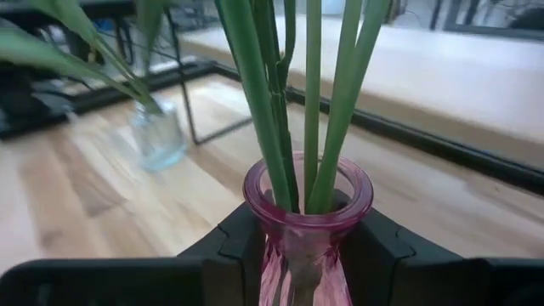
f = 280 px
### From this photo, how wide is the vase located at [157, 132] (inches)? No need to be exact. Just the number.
2

